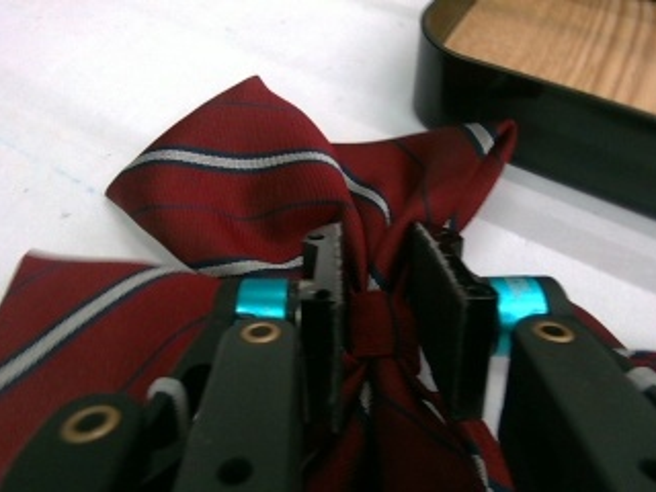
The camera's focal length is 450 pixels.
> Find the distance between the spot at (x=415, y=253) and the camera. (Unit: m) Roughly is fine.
0.10
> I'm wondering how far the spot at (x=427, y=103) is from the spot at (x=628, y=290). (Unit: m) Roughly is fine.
0.08
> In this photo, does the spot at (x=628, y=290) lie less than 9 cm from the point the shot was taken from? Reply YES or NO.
NO
